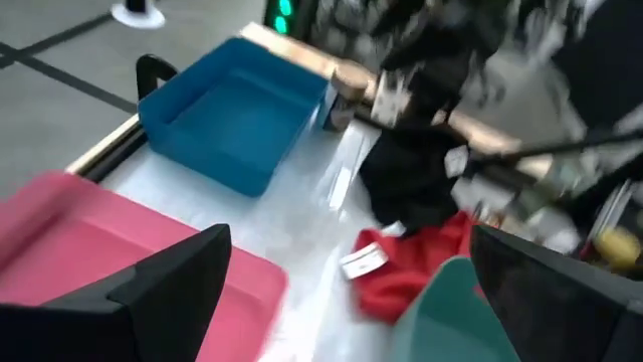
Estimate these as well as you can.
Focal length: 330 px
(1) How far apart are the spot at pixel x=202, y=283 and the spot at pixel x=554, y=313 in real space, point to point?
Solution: 85 millimeters
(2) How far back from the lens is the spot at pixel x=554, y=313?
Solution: 73 millimeters
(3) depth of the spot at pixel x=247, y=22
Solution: 2480 millimeters
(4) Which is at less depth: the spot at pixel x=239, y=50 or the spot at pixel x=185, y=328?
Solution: the spot at pixel x=185, y=328
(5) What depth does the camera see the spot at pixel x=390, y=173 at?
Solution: 494 millimeters
